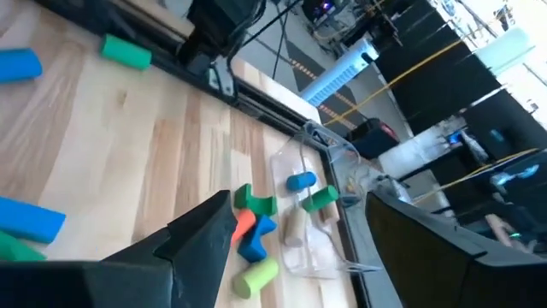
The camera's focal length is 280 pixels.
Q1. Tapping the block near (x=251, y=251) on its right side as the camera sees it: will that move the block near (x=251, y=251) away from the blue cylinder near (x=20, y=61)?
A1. no

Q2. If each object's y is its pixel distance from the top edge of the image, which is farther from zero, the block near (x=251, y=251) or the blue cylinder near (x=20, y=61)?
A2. the block

